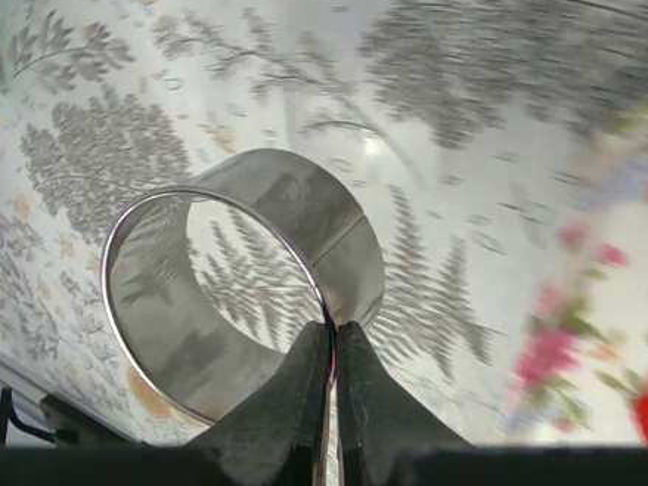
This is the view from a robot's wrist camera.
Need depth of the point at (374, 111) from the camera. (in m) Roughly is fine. ~0.21 meters.
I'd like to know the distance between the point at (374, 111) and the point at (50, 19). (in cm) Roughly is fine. ~18 centimeters.
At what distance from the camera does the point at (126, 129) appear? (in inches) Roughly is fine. ~12 inches.
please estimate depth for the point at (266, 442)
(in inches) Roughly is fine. ~3 inches.
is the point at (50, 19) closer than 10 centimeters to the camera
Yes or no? No.
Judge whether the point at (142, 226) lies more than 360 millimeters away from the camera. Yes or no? No.
